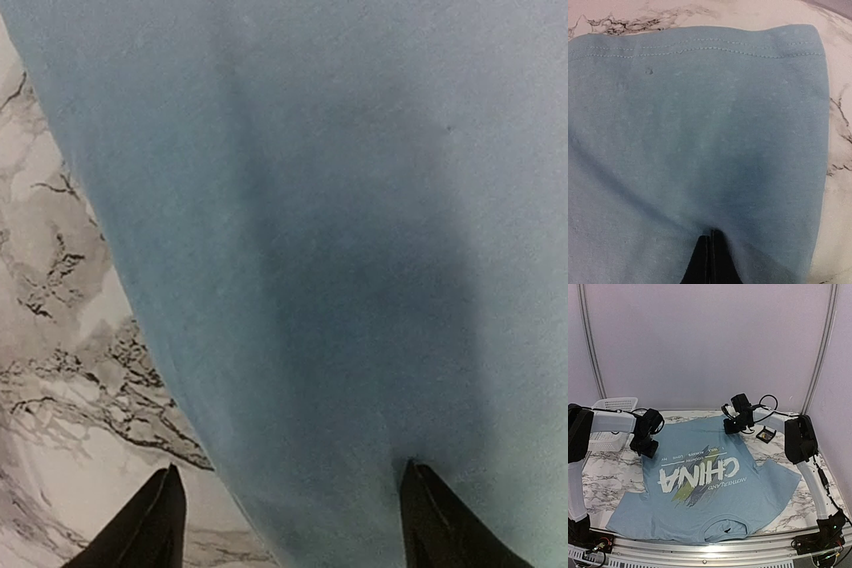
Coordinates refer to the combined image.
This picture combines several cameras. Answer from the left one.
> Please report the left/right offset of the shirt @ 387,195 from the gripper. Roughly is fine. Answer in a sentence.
Centering the tool tip on the shirt @ 387,195 calls for a sideways translation of 2 cm to the right.
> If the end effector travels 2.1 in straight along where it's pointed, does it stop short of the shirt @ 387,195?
No
